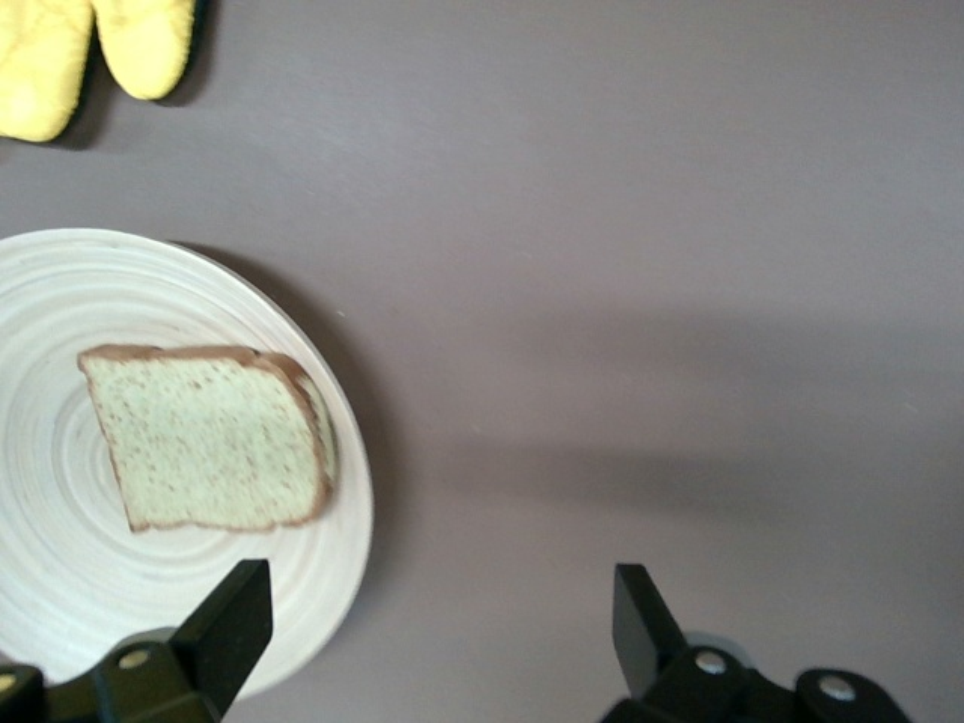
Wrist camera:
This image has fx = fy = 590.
(1) How far should the end effector advance along its axis to be level with the plate at (91, 302)? (in millimeters) Answer in a sentence.
Solution: Moving straight along its axis, the tool tip reaches the level of the plate at (91, 302) after 171 mm.
(2) How far should the end effector advance along its axis to be level with the mitts at (45, 68)? (in millimeters) Answer in a sentence.
Solution: Moving straight along its axis, the tool tip reaches the level of the mitts at (45, 68) after 166 mm.
(3) How much do the fingers need to go left or right to get in line with the mitts at (45, 68)? (in millimeters) Answer in a sentence.
Solution: For the fingers to line up with the mitts at (45, 68), the hand should shift 219 mm left.
(4) Exercise: find the lateral displacement from the fingertips to the plate at (91, 302). (in millimeters) Answer in a sentence.
Solution: Centering the tool tip on the plate at (91, 302) calls for a sideways translation of 208 mm left.
